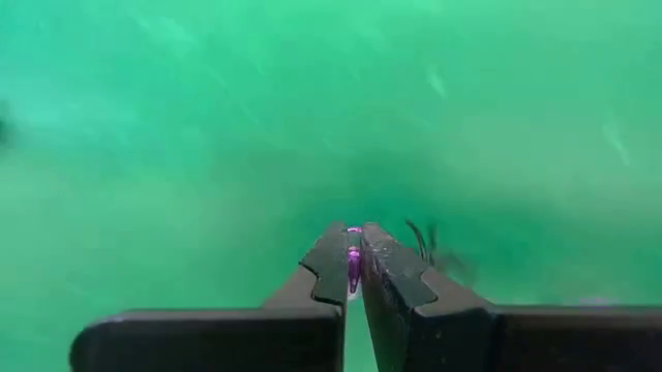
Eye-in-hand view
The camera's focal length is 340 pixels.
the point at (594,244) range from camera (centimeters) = 12
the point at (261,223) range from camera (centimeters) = 15
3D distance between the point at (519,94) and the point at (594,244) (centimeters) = 6
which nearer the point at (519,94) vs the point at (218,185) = point at (519,94)
